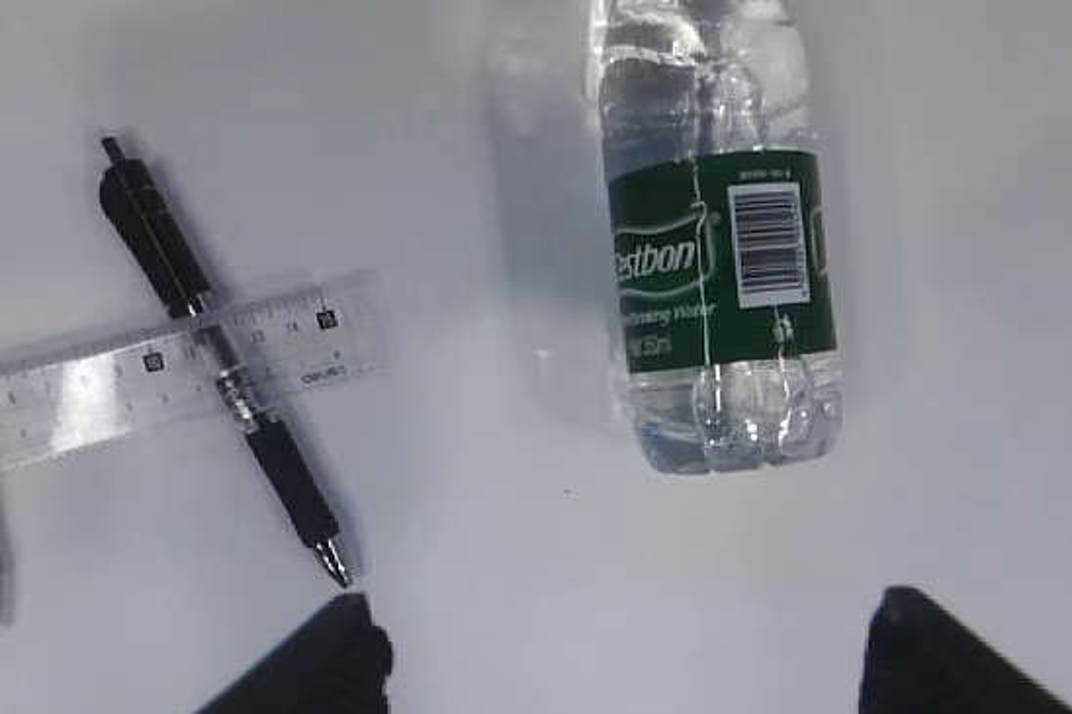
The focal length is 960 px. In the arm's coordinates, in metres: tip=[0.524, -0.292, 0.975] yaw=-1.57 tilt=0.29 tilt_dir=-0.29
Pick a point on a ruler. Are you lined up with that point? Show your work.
Ruler: at (89, 394)
Spot straight below the gripper: (559, 409)
Offset right in the image ≈ -0.135 m
Offset up in the image ≈ 0.007 m
Image right, in the arm's axes = (cos(yaw), sin(yaw)) = (cos(-1.57), sin(-1.57)) = (0.001, -1.000)
Image up, in the arm's axes = (-sin(yaw), cos(yaw)) = (1.000, 0.001)
Move = offset right × image right + offset up × image up = -0.135 × (0.001, -1.000) + 0.007 × (1.000, 0.001) = (0.007, 0.135) m
Target = tip + move = (0.524, -0.292) + (0.007, 0.135) = (0.531, -0.157) m
Distance to move = √(0.007² + 0.135²) = 0.135 m
Lined up (within 0.02 m)? 0.135 ≥ 0.02, so no
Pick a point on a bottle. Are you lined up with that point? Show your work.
Bottle: at (711, 161)
Spot straight below the gripper: (559, 409)
Offset right in the image ≈ 0.037 m
Offset up in the image ≈ 0.071 m
Image right, in the arm's axes = (cos(yaw), sin(yaw)) = (cos(-1.57), sin(-1.57)) = (0.001, -1.000)
Image up, in the arm's axes = (-sin(yaw), cos(yaw)) = (1.000, 0.001)
Move = offset right × image right + offset up × image up = 0.037 × (0.001, -1.000) + 0.071 × (1.000, 0.001) = (0.071, -0.037) m
Target = tip + move = (0.524, -0.292) + (0.071, -0.037) = (0.595, -0.329) m
Distance to move = √(0.071² + (-0.037)²) = 0.080 m
Lined up (within 0.02 m)? 0.080 ≥ 0.02, so no
